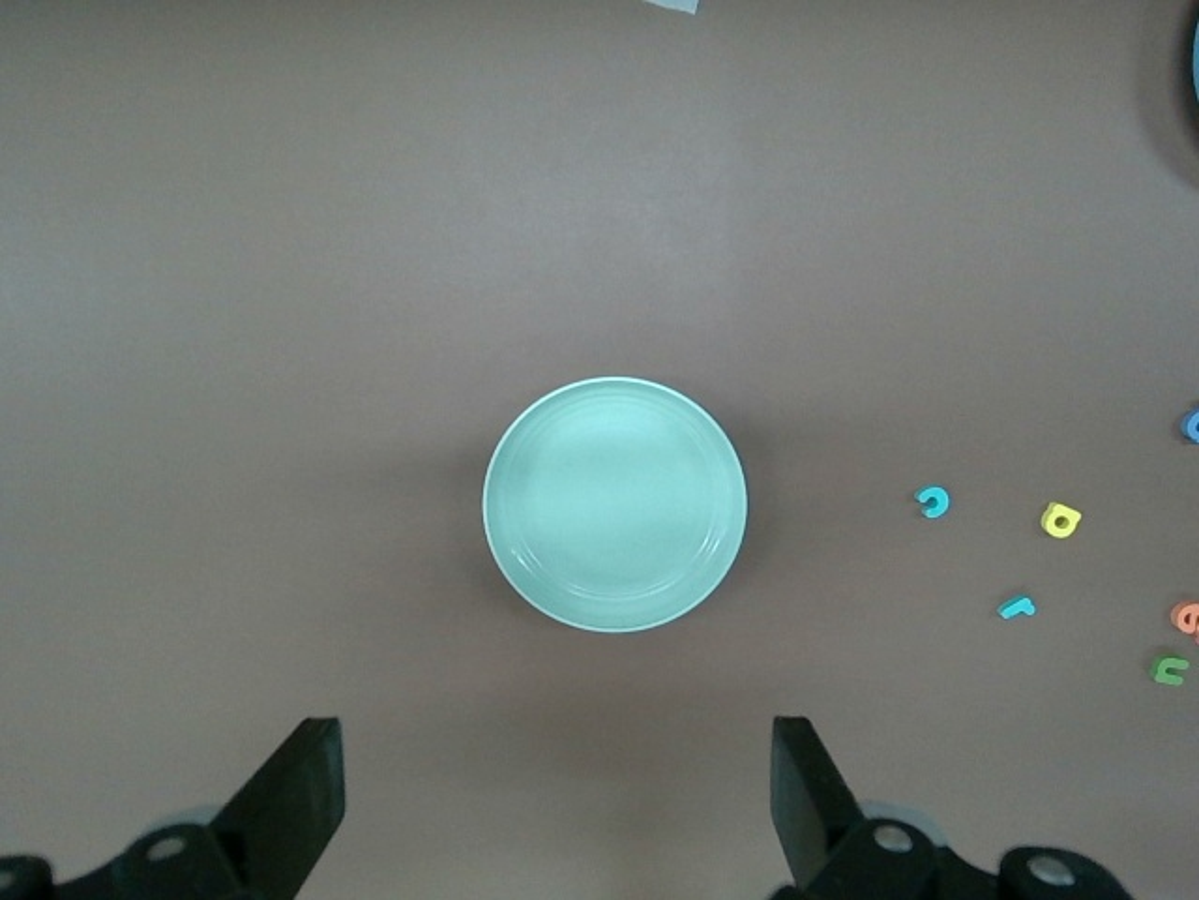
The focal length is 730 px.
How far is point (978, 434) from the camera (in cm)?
55.7
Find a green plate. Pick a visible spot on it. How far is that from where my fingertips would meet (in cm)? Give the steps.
Where the fingertips would meet: pixel (559, 732), depth ~ 16.4 cm
Green plate: pixel (613, 488), depth ~ 56.0 cm
Forward = object depth - fingertip depth = 56.0 - 16.4 = 39.6 cm
Right of the fingertips ~ 1.7 cm
Down from the fingertips ~ -3.9 cm
Straight-line distance = sqrt(forward**2 + right**2 + down**2) = sqrt(39.6**2 + 1.7**2 + (-3.9)**2) = 39.8 cm
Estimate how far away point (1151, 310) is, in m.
0.54
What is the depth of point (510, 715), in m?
0.60
